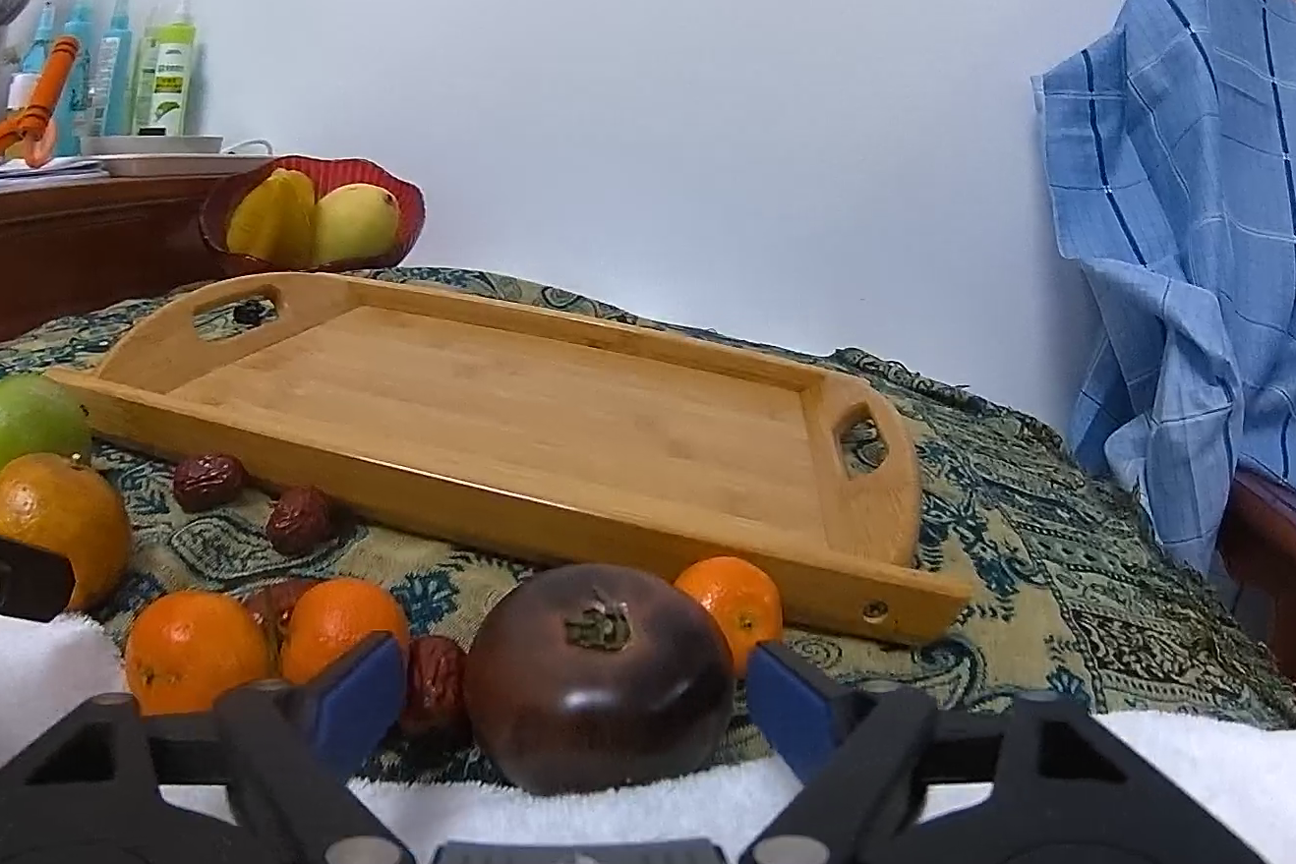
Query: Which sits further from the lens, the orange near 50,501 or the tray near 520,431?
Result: The tray
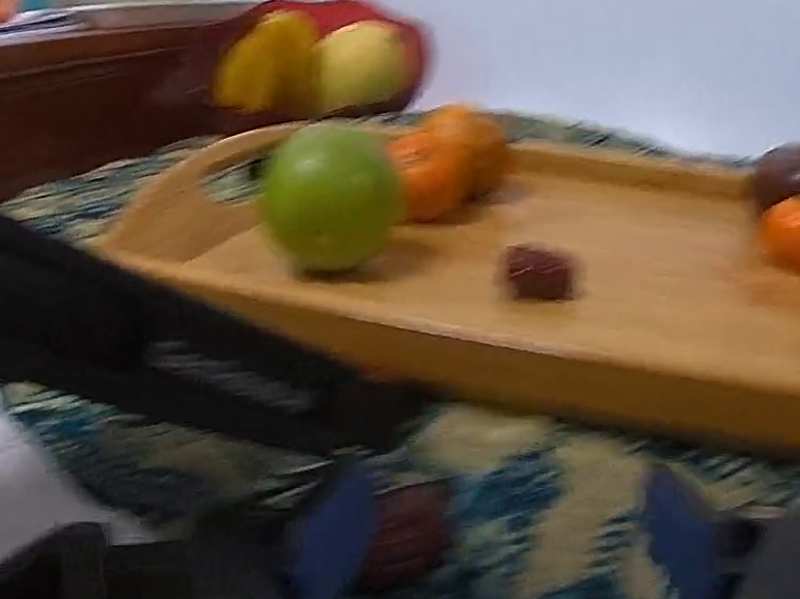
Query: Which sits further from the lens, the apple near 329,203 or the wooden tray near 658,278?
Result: The wooden tray
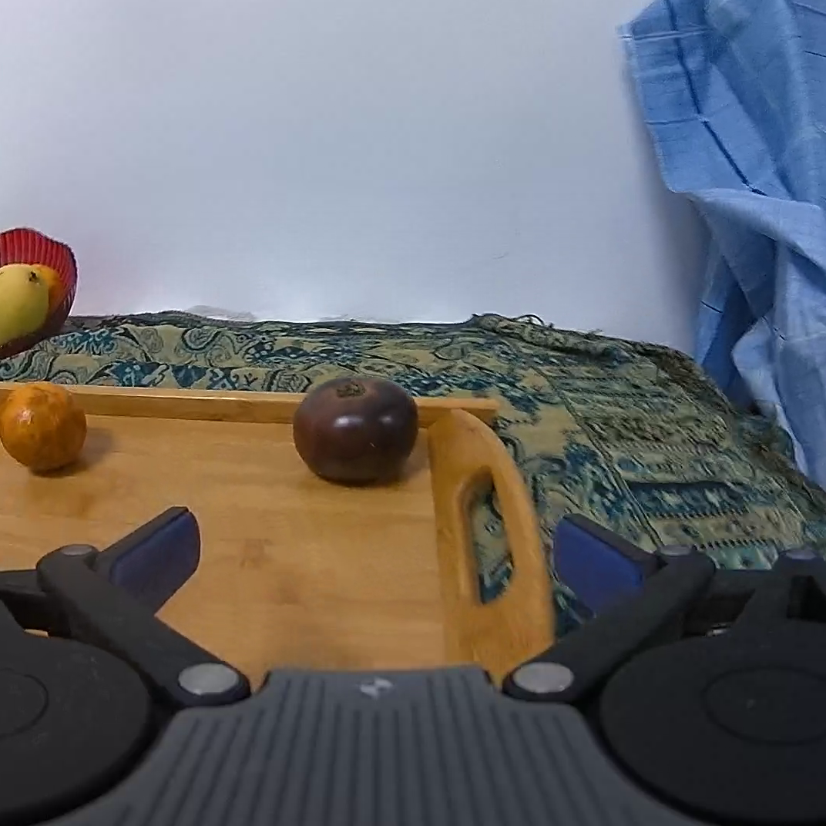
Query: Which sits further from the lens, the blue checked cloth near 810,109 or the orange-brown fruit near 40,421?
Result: The blue checked cloth
